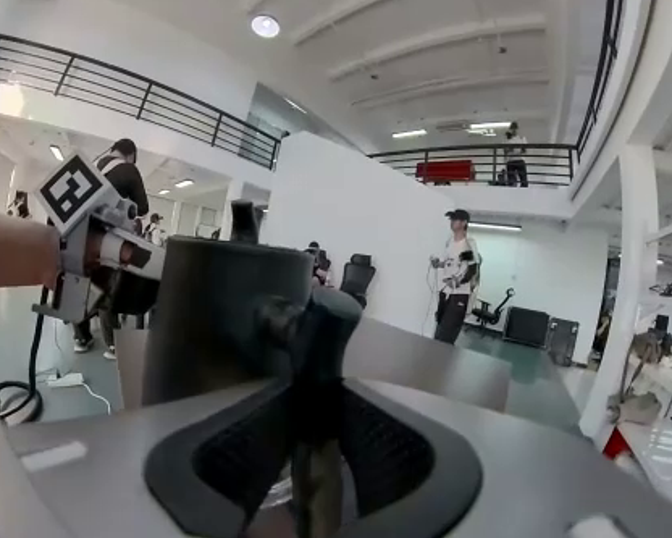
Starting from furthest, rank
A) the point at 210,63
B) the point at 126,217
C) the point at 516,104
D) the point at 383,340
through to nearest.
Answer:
the point at 516,104
the point at 210,63
the point at 383,340
the point at 126,217

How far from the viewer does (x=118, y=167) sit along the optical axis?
117.6cm

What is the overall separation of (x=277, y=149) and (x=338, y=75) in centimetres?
280.8

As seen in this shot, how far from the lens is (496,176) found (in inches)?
161.98

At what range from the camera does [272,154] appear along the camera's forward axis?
5176 millimetres

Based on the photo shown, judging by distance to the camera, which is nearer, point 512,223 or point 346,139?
point 512,223

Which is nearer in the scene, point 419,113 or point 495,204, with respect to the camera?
point 495,204

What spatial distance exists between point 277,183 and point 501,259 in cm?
483.7

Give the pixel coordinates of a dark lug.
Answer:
(310, 327)

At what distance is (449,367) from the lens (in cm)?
78.4

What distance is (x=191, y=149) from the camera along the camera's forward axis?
370.5cm

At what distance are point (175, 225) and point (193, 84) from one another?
499.2 centimetres

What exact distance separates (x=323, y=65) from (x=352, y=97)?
138.5 cm

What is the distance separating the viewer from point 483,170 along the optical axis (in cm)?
436.2

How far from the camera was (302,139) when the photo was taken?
450.8 centimetres

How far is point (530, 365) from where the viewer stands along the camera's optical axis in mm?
2946

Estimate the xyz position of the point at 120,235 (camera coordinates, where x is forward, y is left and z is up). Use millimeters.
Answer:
(172, 193, 29)

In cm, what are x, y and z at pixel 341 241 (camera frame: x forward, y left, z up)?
(378.7, -9.1, 43.0)
